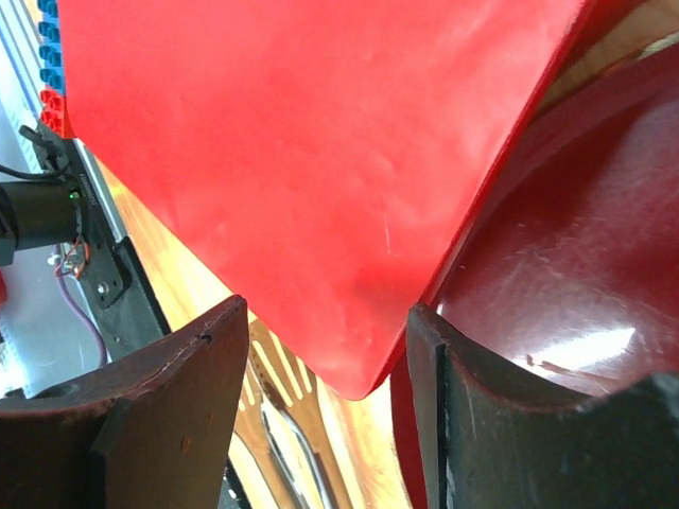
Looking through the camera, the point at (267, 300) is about 19.7 cm away.
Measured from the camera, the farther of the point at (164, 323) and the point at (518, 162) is the point at (164, 323).
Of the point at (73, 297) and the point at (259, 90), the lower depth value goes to the point at (259, 90).
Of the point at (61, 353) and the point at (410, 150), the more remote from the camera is the point at (61, 353).
